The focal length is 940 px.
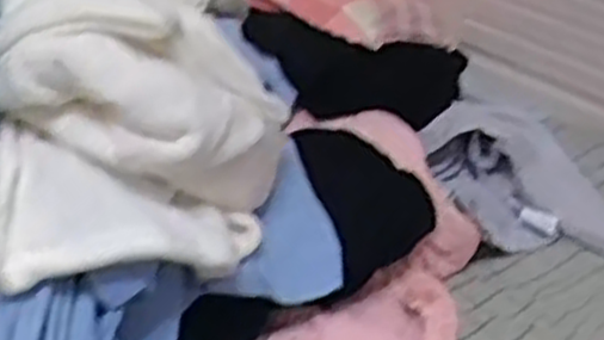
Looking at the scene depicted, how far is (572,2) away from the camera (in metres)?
1.35

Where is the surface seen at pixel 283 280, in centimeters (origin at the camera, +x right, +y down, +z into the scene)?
(-1.6, 9.3, 80.0)

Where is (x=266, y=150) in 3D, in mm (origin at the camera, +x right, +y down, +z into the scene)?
(-30, -16, 802)

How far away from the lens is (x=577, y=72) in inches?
54.09

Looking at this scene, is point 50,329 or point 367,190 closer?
point 50,329

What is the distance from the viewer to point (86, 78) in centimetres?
67.9

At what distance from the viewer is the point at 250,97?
0.80m

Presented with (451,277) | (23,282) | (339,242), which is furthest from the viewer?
(451,277)

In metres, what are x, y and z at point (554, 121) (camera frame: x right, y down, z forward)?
(0.381, -0.074, 1.415)

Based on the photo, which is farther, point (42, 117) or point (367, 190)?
point (367, 190)

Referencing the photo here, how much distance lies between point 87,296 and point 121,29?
0.20m

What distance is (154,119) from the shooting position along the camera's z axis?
70.1 centimetres

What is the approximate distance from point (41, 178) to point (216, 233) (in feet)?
0.45

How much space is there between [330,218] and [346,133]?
0.12m

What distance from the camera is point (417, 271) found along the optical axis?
97.3 centimetres

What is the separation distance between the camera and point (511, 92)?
143.9cm

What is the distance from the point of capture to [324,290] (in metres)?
0.83

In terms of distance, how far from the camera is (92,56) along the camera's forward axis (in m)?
0.69

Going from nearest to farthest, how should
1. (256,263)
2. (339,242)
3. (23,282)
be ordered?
(23,282), (256,263), (339,242)

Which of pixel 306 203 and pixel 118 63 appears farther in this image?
pixel 306 203

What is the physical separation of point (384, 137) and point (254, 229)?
260 millimetres

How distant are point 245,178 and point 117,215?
134 mm

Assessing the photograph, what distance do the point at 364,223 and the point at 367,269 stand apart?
1.69 inches
